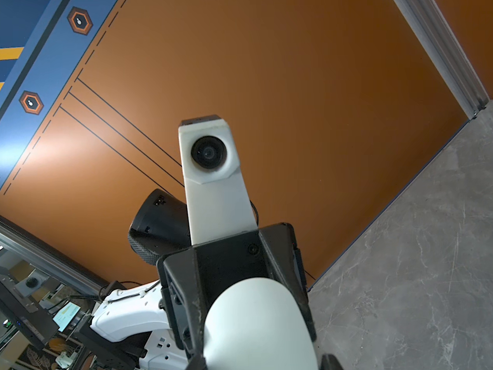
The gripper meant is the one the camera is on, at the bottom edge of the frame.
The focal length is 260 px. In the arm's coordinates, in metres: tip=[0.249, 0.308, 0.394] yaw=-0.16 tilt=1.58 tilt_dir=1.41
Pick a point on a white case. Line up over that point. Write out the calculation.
White case: at (260, 356)
Spot straight below the gripper: (262, 368)
Gap right in the picture ≈ 0.007 m
Gap up in the picture ≈ -0.003 m
Picture right, in the arm's axes = (cos(yaw), sin(yaw)) = (cos(-0.16), sin(-0.16)) = (0.987, -0.159)
Picture up, in the arm's axes = (-sin(yaw), cos(yaw)) = (0.159, 0.987)
Move = gap right · picture right + gap up · picture up = 0.007 · (0.987, -0.159) + (-0.003) · (0.159, 0.987) = (0.006, -0.004) m
Target = tip + move = (0.249, 0.308) + (0.006, -0.004) = (0.255, 0.304) m
Distance to move = √(0.006² + (-0.004)²) = 0.007 m
Lined up before moving (within 0.02 m)? 0.007 < 0.02, so yes
